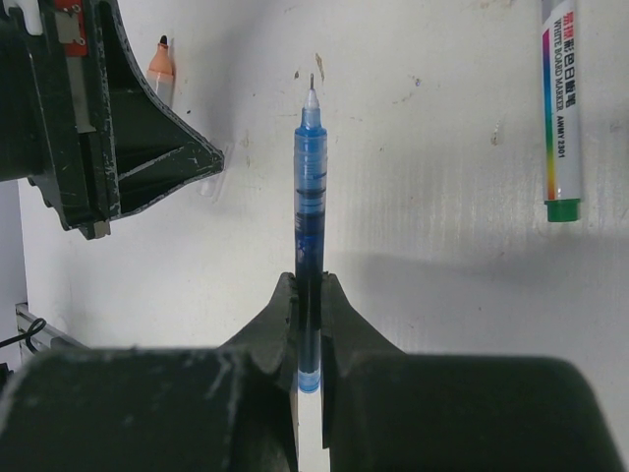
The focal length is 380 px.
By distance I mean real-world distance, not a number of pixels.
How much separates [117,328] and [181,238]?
0.541 feet

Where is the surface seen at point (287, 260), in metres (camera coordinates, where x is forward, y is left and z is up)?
(0.222, 0.017, -0.012)

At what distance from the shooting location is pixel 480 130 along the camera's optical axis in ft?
0.489

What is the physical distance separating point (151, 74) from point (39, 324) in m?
0.414

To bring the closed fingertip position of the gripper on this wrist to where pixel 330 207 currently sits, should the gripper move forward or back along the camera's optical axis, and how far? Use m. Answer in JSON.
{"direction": "forward", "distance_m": 0.050}

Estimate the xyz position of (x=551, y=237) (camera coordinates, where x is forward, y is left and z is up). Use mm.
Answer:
(136, -85, 0)

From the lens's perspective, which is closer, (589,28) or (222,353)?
(222,353)

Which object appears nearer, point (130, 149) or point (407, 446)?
point (407, 446)

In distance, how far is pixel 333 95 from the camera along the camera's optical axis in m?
0.193

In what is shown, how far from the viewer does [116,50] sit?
0.490 feet

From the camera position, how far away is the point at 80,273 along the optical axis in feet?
1.467

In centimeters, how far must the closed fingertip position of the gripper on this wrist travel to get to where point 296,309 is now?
4.0

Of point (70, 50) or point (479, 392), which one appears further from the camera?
point (70, 50)

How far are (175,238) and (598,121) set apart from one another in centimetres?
27.2

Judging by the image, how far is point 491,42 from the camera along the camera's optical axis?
144mm

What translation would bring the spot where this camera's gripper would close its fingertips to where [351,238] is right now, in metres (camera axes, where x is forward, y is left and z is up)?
(0.043, -0.019, 0.018)

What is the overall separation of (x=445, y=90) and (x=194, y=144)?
135 mm

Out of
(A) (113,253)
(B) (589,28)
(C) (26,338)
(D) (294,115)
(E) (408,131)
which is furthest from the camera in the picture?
(C) (26,338)

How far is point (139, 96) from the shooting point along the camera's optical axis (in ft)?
0.567

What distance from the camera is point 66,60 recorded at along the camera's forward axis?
13.0cm

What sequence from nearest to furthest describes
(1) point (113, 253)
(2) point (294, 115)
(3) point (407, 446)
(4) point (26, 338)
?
1. (3) point (407, 446)
2. (2) point (294, 115)
3. (1) point (113, 253)
4. (4) point (26, 338)

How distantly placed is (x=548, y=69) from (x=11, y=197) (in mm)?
783

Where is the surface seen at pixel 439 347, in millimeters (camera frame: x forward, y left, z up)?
(166, -54, -48)

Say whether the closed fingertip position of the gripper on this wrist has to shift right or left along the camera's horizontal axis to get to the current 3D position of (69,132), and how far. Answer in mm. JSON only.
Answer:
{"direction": "left", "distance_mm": 90}

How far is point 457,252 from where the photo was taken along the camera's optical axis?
158mm

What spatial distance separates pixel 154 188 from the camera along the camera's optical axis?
0.679 feet
